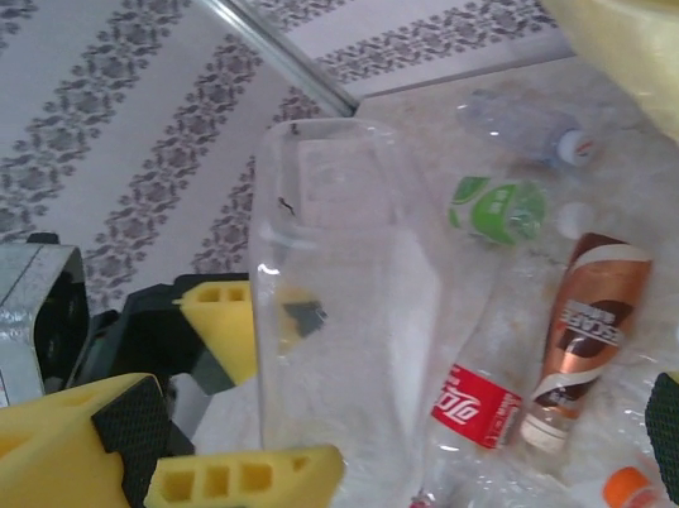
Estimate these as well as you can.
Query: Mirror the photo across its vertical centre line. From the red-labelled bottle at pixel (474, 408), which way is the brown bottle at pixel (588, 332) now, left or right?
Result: left
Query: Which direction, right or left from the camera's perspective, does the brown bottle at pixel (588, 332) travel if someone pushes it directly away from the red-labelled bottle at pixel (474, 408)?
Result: right
